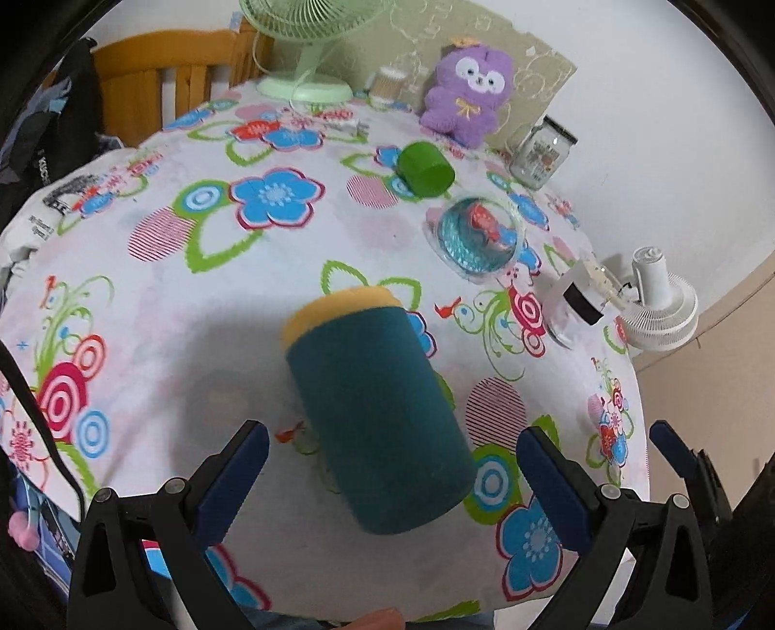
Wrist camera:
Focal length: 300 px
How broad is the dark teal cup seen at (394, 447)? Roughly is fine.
Best guess: 6 cm.
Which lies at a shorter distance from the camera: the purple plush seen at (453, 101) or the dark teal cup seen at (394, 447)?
the dark teal cup
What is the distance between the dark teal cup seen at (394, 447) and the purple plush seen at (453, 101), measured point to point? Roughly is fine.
52 cm
